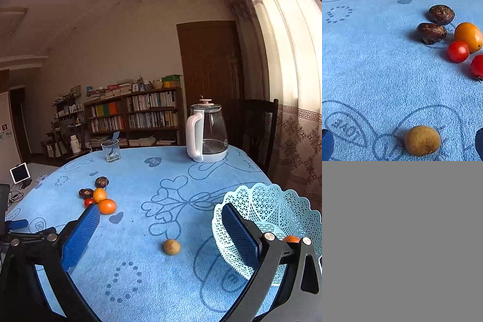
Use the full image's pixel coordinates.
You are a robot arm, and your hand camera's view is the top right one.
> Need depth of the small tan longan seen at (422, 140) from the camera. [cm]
12.4 cm
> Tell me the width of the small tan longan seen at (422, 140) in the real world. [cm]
2.8 cm
